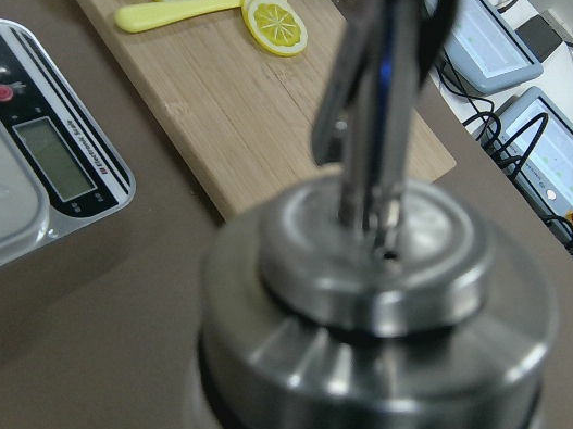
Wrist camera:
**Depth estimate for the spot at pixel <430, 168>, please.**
~44.7 cm.

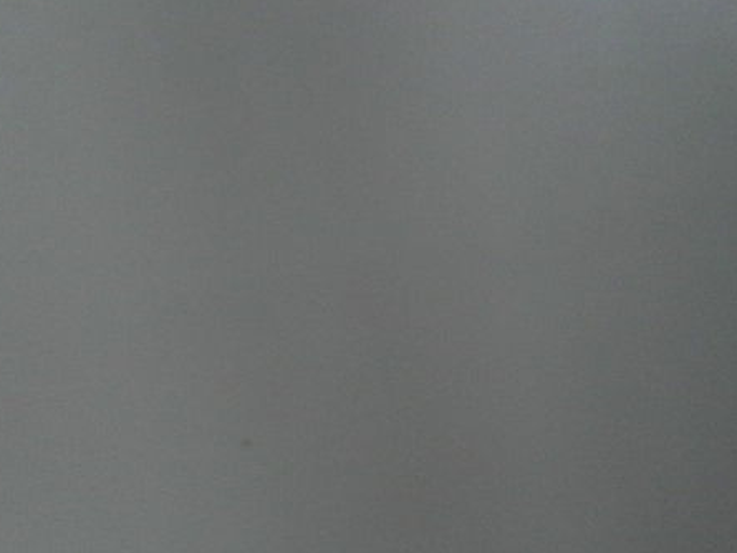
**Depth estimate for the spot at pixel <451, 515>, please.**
~43.5 cm.

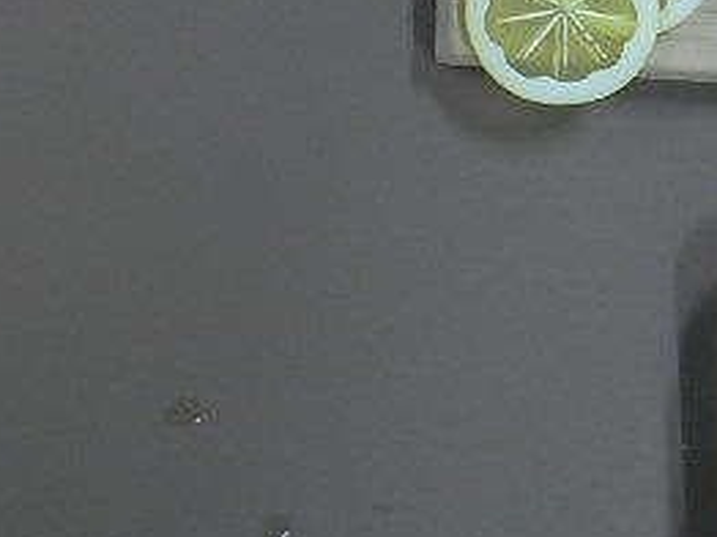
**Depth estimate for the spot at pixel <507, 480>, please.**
~41.6 cm.

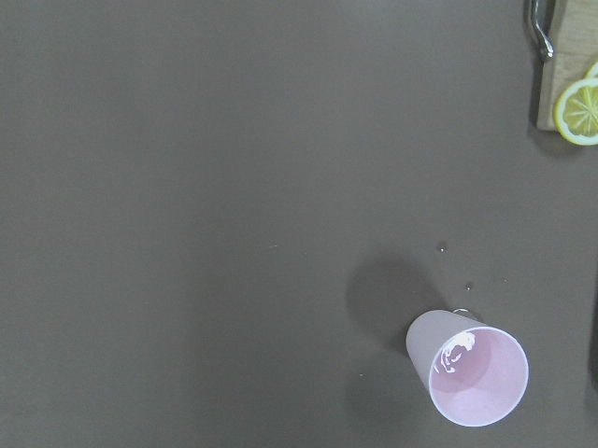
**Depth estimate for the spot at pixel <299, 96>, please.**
~37.2 cm.

